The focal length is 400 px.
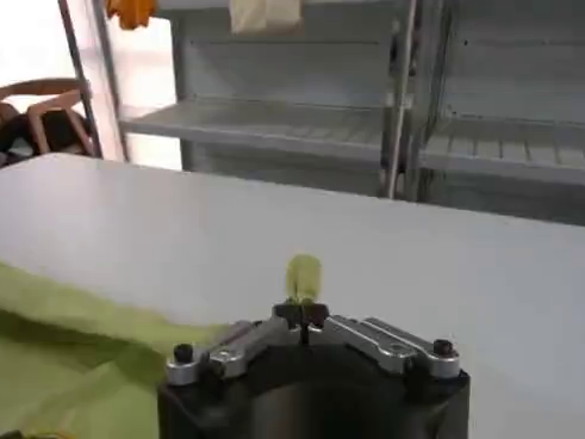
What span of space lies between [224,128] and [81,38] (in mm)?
1424

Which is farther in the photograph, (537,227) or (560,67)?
(560,67)

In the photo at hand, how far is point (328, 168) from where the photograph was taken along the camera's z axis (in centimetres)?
146.3

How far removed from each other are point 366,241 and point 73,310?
0.303 m

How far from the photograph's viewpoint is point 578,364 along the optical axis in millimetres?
293

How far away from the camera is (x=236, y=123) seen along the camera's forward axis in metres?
1.241

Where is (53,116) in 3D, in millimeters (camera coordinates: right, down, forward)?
(-1146, -492, 1878)

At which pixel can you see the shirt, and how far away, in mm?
(13, 345), 320 mm

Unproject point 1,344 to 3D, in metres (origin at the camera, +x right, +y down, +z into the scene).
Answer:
(-0.242, 0.103, 0.322)

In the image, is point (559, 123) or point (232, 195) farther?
point (559, 123)

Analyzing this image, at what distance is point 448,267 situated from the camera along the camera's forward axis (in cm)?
40.8

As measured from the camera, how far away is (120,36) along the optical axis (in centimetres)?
196.1

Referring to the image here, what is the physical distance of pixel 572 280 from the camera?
0.384 metres

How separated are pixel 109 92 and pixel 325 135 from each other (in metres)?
1.531

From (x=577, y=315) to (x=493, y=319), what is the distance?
0.245ft

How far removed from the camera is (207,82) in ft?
5.082

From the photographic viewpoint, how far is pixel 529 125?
3.716 ft

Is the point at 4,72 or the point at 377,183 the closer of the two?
the point at 377,183
